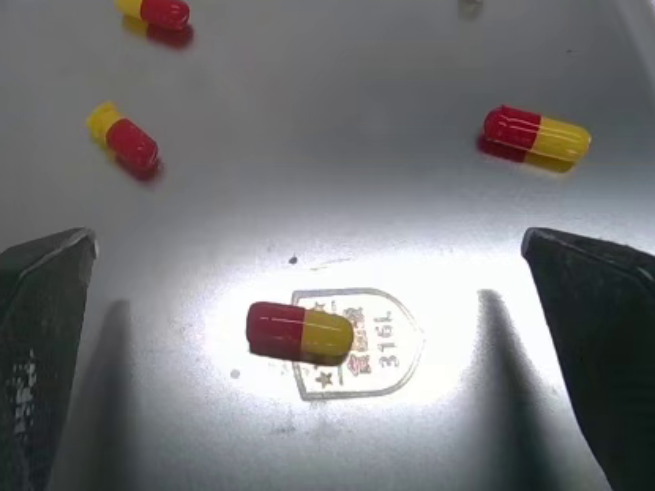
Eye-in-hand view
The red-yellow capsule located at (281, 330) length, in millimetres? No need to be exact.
approximately 19 millimeters
